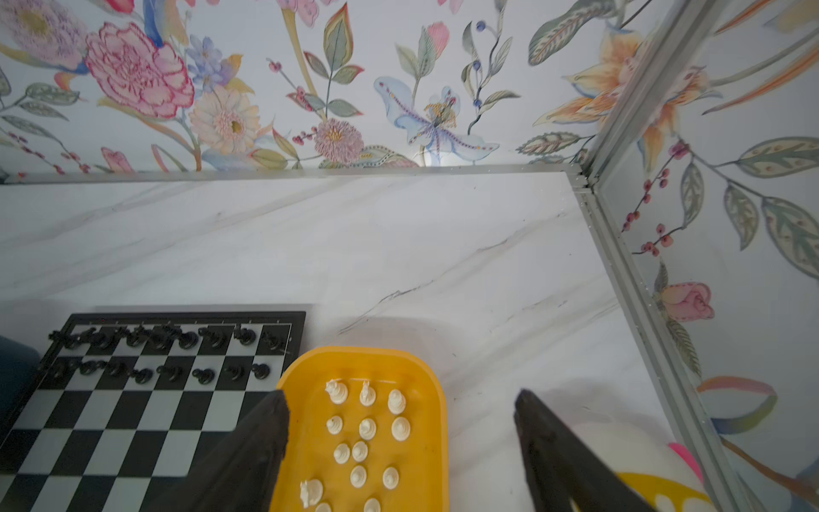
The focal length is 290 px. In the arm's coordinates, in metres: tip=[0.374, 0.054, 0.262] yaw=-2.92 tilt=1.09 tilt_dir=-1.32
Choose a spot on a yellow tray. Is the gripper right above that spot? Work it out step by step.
Yellow tray: pixel (390, 368)
Going straight down, the gripper lands at: (410, 444)
Gap right in the picture ≈ -0.019 m
Gap up in the picture ≈ 0.063 m
Picture right, in the arm's axes = (cos(yaw), sin(yaw)) = (cos(-2.92), sin(-2.92)) = (-0.976, -0.220)
Picture up, in the arm's axes = (-sin(yaw), cos(yaw)) = (0.220, -0.976)
Move = gap right × picture right + gap up × picture up = -0.019 × (-0.976, -0.220) + 0.063 × (0.220, -0.976) = (0.032, -0.057) m
Goal = tip + move = (0.374, 0.054) + (0.032, -0.057) = (0.406, -0.003) m
Distance to move = √(0.032² + (-0.057)²) = 0.065 m
Lined up (within 0.02 m)? 0.065 ≥ 0.02, so no
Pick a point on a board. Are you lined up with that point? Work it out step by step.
Board: pixel (103, 438)
Going straight down, the gripper lands at: (410, 444)
Gap right in the picture ≈ -0.319 m
Gap up in the picture ≈ 0.007 m
Picture right, in the arm's axes = (cos(yaw), sin(yaw)) = (cos(-2.92), sin(-2.92)) = (-0.976, -0.220)
Picture up, in the arm's axes = (-sin(yaw), cos(yaw)) = (0.220, -0.976)
Move = gap right × picture right + gap up × picture up = -0.319 × (-0.976, -0.220) + 0.007 × (0.220, -0.976) = (0.313, 0.063) m
Goal = tip + move = (0.374, 0.054) + (0.313, 0.063) = (0.687, 0.117) m
Distance to move = √(0.313² + 0.063²) = 0.319 m
Lined up (within 0.02 m)? 0.319 ≥ 0.02, so no
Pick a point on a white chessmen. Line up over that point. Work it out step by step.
White chessmen: pixel (337, 390)
Going straight down, the gripper lands at: (410, 444)
Gap right in the picture ≈ -0.074 m
Gap up in the picture ≈ 0.043 m
Picture right, in the arm's axes = (cos(yaw), sin(yaw)) = (cos(-2.92), sin(-2.92)) = (-0.976, -0.220)
Picture up, in the arm's axes = (-sin(yaw), cos(yaw)) = (0.220, -0.976)
Move = gap right × picture right + gap up × picture up = -0.074 × (-0.976, -0.220) + 0.043 × (0.220, -0.976) = (0.082, -0.026) m
Goal = tip + move = (0.374, 0.054) + (0.082, -0.026) = (0.456, 0.028) m
Distance to move = √(0.082² + (-0.026)²) = 0.086 m
Lined up before moving (within 0.02 m)? 0.086 ≥ 0.02, so no
